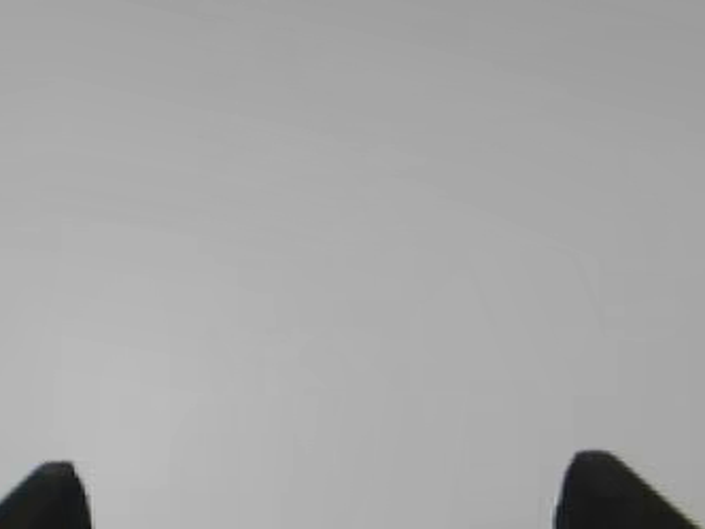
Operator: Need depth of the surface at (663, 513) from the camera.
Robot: about 4.0 inches
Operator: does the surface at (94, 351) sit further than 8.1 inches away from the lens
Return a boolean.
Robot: true
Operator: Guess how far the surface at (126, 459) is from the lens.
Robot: about 12.9 inches
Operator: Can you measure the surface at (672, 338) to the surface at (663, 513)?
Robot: about 10.1 inches
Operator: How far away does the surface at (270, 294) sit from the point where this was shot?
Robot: about 14.0 inches
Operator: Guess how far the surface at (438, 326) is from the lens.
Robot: about 13.8 inches
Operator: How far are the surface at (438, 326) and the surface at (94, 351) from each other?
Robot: about 4.6 inches
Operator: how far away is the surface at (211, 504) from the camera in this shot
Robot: about 12.6 inches
